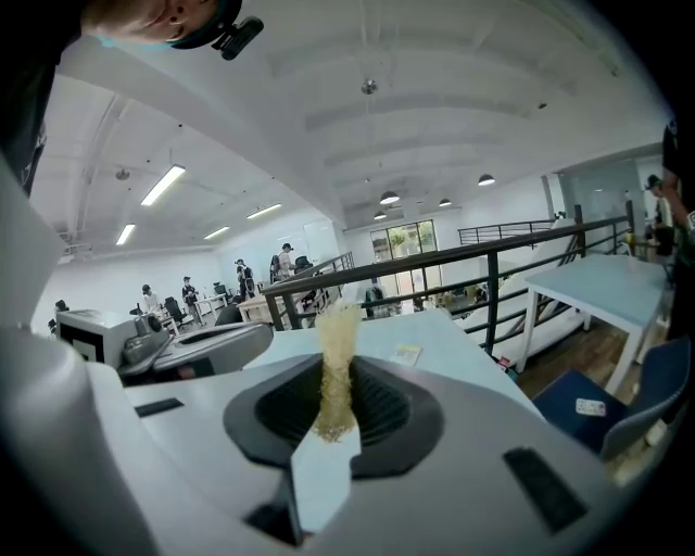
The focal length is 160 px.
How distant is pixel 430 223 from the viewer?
571.0cm

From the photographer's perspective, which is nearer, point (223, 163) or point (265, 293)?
point (265, 293)

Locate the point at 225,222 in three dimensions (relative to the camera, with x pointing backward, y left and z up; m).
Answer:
(-5.149, 4.240, 1.986)

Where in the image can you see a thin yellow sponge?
(337, 346)

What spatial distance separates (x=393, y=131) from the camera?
113.23 inches

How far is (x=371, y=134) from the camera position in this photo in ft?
9.53

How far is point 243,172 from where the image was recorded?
10.374 ft

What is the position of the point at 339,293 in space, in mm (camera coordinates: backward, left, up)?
(-3538, 39, -381)

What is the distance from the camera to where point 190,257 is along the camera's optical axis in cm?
452.0

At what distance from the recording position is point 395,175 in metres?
4.83

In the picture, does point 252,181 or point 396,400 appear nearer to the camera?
point 396,400

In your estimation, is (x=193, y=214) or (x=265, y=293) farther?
(x=193, y=214)

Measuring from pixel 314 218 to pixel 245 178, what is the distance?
2.32m

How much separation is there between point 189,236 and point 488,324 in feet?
24.44

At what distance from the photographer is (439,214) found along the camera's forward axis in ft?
18.09

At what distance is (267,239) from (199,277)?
2854 millimetres

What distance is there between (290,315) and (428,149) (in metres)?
5.21

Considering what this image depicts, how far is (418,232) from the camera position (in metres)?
5.83
